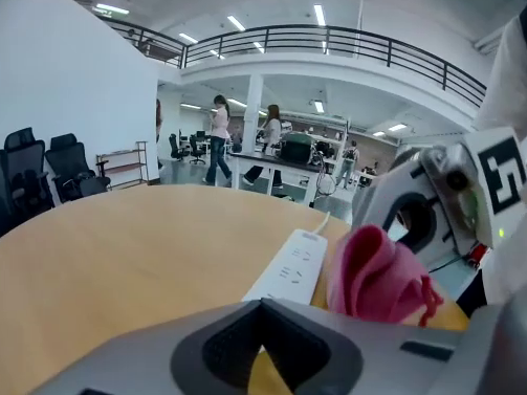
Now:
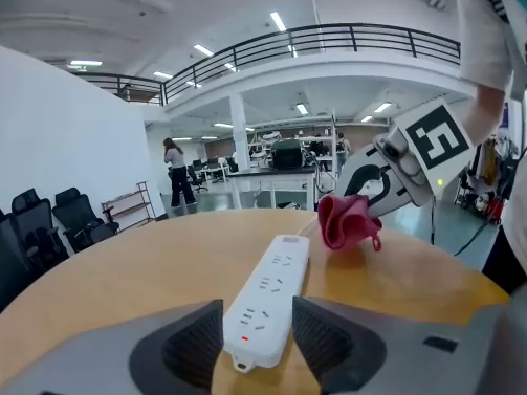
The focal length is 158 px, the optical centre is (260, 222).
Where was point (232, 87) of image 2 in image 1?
[255, 67]
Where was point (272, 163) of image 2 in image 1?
[280, 153]
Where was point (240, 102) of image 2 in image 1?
[260, 83]
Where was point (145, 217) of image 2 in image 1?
[137, 177]
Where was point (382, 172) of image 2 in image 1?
moved
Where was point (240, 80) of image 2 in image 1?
[265, 62]
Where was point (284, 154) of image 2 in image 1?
[293, 147]
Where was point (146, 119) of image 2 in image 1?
[160, 78]
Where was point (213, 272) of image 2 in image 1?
[220, 250]
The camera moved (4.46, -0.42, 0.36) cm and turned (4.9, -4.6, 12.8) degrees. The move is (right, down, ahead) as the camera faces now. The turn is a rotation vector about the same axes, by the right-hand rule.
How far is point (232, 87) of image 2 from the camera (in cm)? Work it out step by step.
Match in image 1: (255, 67)
Lens distortion: too large to triangulate
Estimated depth ≈ 312.9 cm
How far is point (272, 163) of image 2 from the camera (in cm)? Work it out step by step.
Match in image 1: (280, 153)
Lens distortion: small
Corrected for the turn = (280, 153) rotated by (-4.9, 4.6, -12.8) degrees = (278, 164)
Parallax in x = 278 − 272 = 6 px, too small to triangulate
Estimated depth ≈ 146.3 cm
